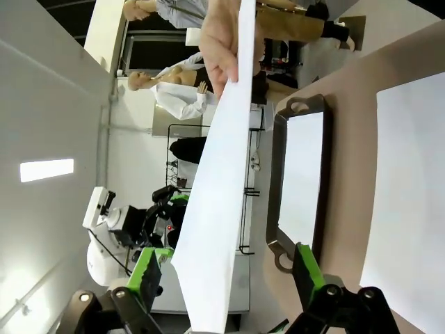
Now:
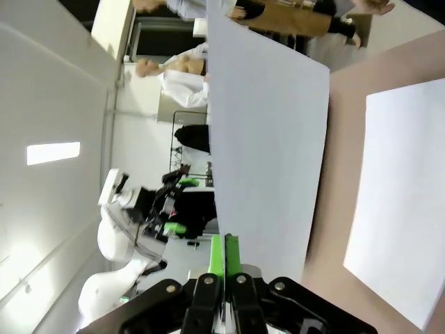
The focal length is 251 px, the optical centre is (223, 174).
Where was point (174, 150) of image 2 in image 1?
[169, 164]
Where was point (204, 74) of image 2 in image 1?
[197, 85]
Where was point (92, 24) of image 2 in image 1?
[84, 39]
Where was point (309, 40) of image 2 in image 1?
[302, 46]
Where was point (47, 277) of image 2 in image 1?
[44, 298]
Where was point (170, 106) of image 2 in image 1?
[164, 120]
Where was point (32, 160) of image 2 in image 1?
[25, 177]
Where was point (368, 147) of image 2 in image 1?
[382, 146]
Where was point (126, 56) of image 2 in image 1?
[119, 70]
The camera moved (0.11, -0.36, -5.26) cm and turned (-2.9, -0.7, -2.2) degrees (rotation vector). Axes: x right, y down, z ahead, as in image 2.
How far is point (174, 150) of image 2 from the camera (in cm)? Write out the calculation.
Match in image 1: (169, 164)
Lens distortion: small
Without the rotation = (169, 164) rotated by (2.9, 0.7, 2.2) degrees = (173, 149)
Disparity in x = 173 - 174 = -1 px, too small to triangulate
Estimated depth ≈ 427.1 cm
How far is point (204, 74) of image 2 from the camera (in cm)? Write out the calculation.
Match in image 1: (197, 85)
Lens distortion: too large to triangulate
Estimated depth ≈ 199.0 cm
